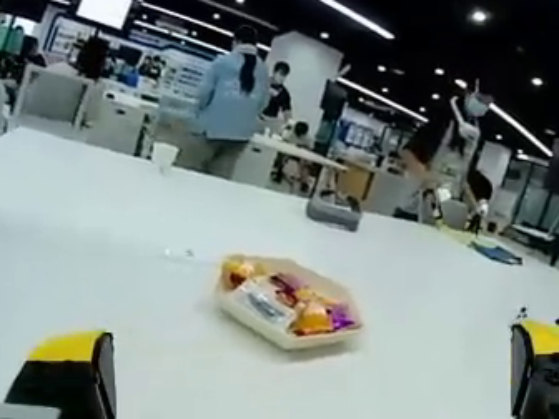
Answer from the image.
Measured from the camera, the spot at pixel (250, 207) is 94 cm away.
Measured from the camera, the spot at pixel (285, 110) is 436 cm away.
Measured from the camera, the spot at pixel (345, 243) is 89 cm away.
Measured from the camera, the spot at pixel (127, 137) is 249 cm away.
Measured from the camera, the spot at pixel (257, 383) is 32 cm away.
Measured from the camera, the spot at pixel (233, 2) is 490 cm away.
